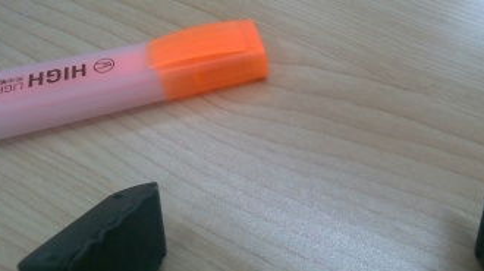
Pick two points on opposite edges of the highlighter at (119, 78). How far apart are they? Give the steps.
Physical span ≈ 2.2 cm
Edge pixels: (113, 50), (126, 108)
Span in pixels = √((126 − 113)² + (108 − 50)²) = 59 px
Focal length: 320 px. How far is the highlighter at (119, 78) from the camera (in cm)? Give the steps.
Distance = focal length × physical span ÷ span in pixels = 320 × 2.2 ÷ 59 = 11.9 cm
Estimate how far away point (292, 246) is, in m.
0.097
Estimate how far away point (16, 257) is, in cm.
9.6
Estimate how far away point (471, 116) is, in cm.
11.9
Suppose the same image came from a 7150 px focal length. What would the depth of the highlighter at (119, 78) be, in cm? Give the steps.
Distance = focal length × physical span ÷ span in pixels = 7150 × 2.2 ÷ 59 = 266.6 cm
